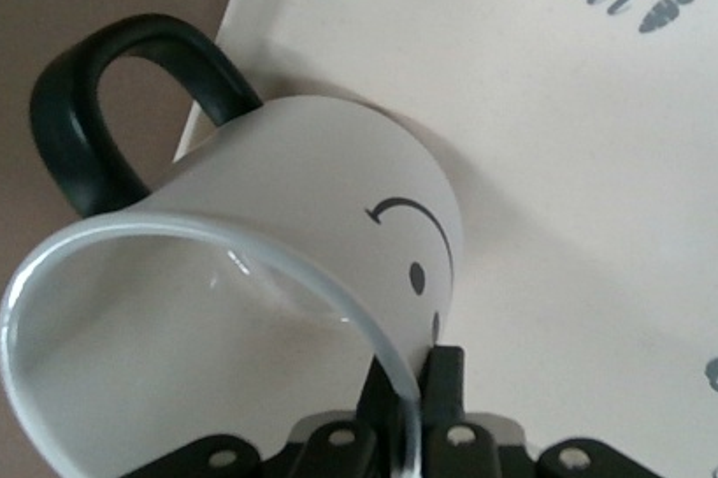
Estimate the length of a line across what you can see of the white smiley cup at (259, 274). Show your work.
Real span ≈ 9.0 cm
Edge pixels: (44, 241), (448, 303)
Apparent span = √((448 − 44)² + (303 − 241)²) = 409 px
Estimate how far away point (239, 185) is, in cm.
14.0
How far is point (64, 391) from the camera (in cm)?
15.2
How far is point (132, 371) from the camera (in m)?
0.169
